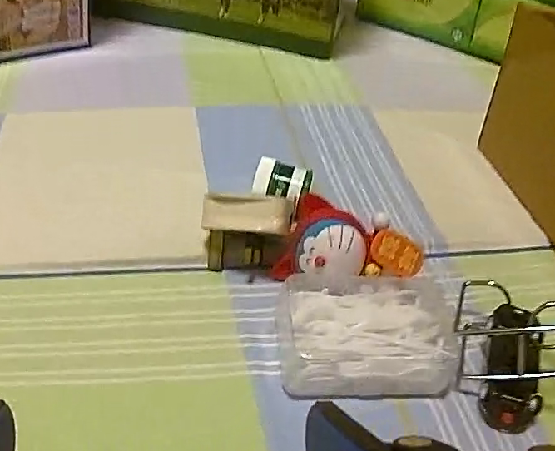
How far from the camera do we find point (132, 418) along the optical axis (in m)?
0.266

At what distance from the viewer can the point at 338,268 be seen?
1.065 feet

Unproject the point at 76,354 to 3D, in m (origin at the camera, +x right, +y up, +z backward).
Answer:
(-0.097, -0.063, -0.289)

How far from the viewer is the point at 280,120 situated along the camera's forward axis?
0.482 metres

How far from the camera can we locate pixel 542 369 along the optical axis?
0.326 m

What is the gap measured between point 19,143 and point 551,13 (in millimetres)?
408

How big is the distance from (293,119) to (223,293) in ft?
0.645

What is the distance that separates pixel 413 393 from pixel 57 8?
0.422 m

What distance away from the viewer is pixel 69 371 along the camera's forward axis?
27.9 centimetres

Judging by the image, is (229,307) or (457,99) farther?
(457,99)

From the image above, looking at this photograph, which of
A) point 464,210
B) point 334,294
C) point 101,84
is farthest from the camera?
point 101,84

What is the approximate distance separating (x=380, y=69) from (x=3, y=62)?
349 millimetres

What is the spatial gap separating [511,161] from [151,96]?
0.941 feet

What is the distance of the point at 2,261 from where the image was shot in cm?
32.5

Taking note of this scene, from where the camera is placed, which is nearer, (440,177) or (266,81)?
(440,177)

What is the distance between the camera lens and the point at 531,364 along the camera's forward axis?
0.980 feet

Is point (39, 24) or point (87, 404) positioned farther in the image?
point (39, 24)

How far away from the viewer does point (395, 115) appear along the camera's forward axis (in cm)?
51.9

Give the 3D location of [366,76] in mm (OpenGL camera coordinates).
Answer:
(85, 137, -566)

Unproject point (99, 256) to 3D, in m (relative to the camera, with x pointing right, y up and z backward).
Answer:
(-0.100, -0.017, -0.340)

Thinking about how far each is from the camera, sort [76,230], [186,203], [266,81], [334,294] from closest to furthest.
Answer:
[334,294], [76,230], [186,203], [266,81]

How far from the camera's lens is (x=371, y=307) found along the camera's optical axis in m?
0.308

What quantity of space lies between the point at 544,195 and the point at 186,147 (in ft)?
0.853
